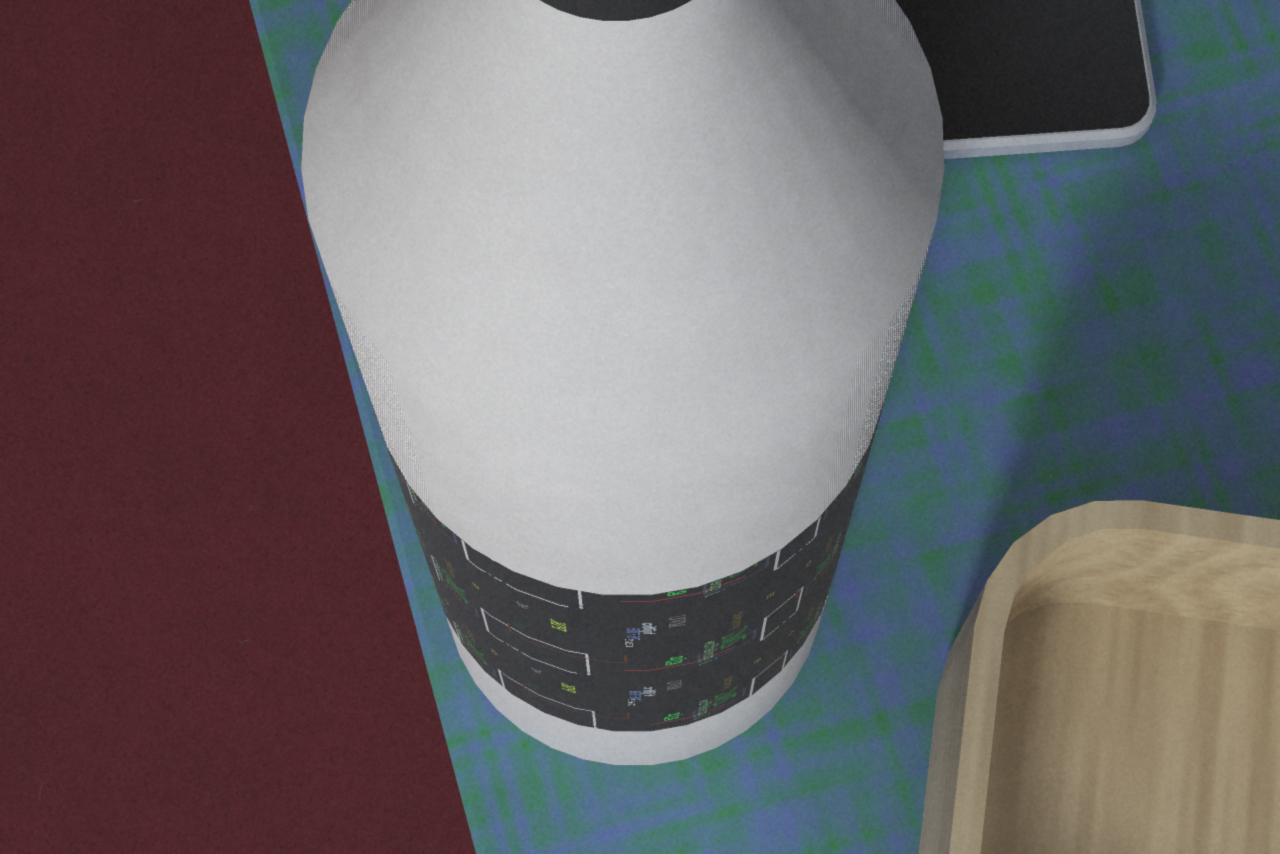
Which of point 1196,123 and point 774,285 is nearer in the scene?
point 774,285

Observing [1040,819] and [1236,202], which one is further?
[1236,202]

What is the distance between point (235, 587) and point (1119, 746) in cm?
99.3

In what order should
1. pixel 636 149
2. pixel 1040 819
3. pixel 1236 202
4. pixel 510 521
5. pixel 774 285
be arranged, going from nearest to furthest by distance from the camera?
pixel 636 149 → pixel 774 285 → pixel 510 521 → pixel 1040 819 → pixel 1236 202

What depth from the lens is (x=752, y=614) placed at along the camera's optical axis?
0.417 metres

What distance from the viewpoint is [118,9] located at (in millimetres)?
1578

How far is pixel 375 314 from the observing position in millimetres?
309

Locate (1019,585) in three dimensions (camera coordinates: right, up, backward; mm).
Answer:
(77, -32, -473)

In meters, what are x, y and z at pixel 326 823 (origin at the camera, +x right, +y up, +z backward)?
(-0.188, -0.238, -1.404)

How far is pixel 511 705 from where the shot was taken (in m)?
0.507

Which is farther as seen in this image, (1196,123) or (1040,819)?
(1196,123)

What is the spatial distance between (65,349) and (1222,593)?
1.110 metres

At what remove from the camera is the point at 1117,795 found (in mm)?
521

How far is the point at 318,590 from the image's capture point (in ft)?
4.757

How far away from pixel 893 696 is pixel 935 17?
6.65 inches

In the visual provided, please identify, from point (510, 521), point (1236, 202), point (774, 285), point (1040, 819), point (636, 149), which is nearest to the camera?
point (636, 149)

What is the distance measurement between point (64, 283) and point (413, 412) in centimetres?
123.9

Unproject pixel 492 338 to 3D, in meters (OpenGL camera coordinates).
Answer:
(-0.019, 0.011, -0.298)

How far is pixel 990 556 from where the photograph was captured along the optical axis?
0.542 meters

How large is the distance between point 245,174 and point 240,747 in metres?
0.380

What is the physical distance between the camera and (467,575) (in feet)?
1.339

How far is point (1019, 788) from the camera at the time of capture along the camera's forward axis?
1.713ft

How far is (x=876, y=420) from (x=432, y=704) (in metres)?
1.074
